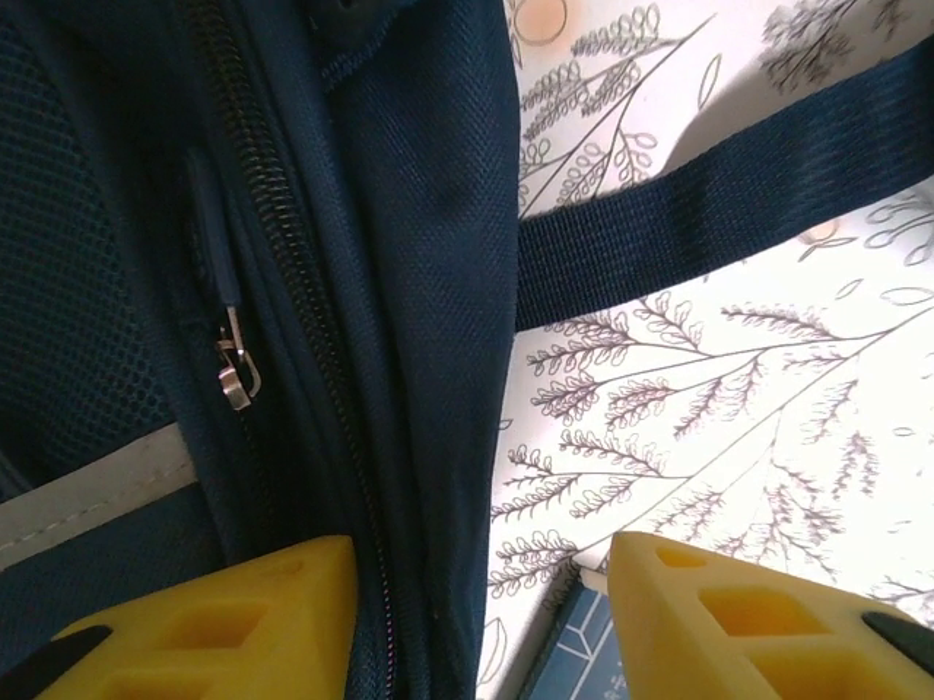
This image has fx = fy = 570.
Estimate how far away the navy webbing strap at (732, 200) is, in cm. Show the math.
True span ≈ 2.4 cm
Edge pixels: (710, 150), (755, 251)
Apparent span = √((755 - 710)² + (251 - 150)²) = 111 px
Depth = focal length × true span / apparent span = 570 × 2.4 / 111 = 12.3 cm
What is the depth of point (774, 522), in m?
0.138
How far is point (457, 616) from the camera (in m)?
0.101
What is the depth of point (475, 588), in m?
0.104
